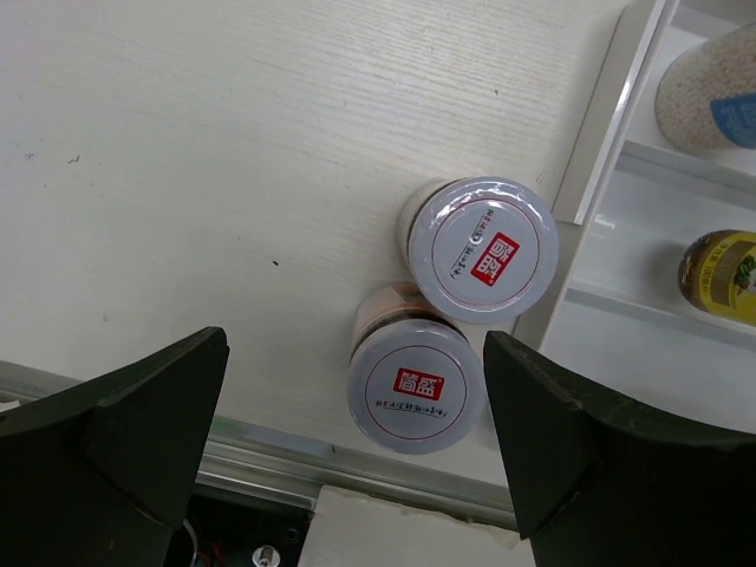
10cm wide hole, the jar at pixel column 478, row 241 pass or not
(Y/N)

Y

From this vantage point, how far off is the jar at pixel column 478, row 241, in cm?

18.8cm

